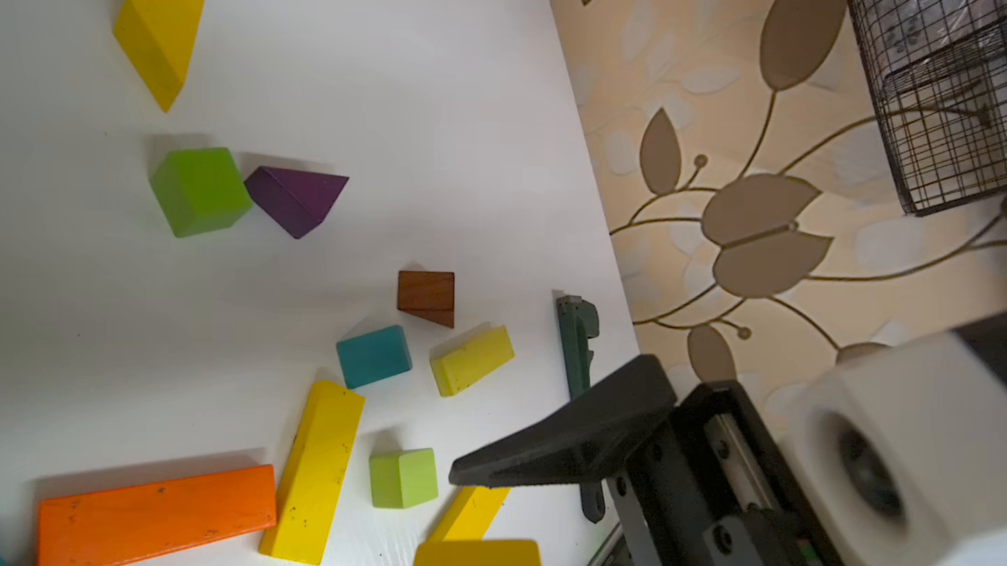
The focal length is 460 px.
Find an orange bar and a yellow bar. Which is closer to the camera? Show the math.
Orange bar: at (107, 529), depth ≈ 18.3 cm
Yellow bar: at (328, 428), depth ≈ 26.4 cm
Comparison: 18.3 < 26.4
Closer to the camera: orange bar
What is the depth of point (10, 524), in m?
0.174
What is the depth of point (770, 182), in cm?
60.2
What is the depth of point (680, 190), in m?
0.668
